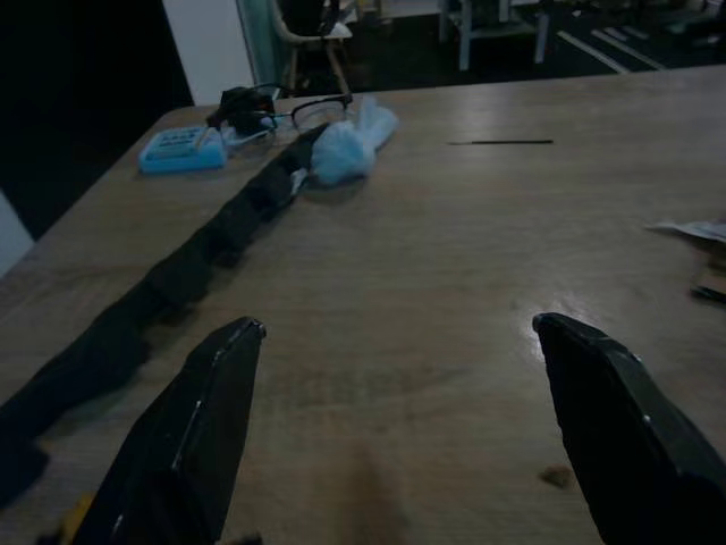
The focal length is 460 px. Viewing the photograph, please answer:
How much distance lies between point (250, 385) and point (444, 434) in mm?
125

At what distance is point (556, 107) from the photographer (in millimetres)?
494

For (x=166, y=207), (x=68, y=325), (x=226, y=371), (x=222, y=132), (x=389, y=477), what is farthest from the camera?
(x=222, y=132)

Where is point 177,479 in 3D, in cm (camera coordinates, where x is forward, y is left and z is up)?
(6.5, 2.7, -2.9)

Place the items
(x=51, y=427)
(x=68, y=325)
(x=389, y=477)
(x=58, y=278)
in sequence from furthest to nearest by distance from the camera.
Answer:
(x=58, y=278), (x=68, y=325), (x=51, y=427), (x=389, y=477)

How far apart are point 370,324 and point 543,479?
0.379ft

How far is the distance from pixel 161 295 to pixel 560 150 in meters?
0.34

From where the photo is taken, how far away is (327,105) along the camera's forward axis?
0.46 meters

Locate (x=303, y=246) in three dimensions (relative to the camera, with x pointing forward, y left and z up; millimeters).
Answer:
(327, 46, 16)

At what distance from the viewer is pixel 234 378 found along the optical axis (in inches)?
3.55

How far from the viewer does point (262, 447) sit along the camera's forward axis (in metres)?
0.20

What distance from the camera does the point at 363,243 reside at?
325 millimetres

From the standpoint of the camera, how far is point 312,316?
0.27 m

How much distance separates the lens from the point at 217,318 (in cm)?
27.4

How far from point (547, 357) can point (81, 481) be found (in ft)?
0.66

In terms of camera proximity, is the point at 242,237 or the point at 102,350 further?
the point at 242,237

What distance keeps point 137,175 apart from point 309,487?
0.37 m

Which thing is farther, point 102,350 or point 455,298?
point 455,298

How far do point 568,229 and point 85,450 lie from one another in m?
0.30

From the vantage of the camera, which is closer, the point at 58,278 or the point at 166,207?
the point at 58,278

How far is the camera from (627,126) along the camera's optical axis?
1.441ft

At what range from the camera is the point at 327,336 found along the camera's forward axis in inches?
10.07

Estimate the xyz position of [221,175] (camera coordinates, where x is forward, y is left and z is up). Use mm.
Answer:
(430, 135, 87)
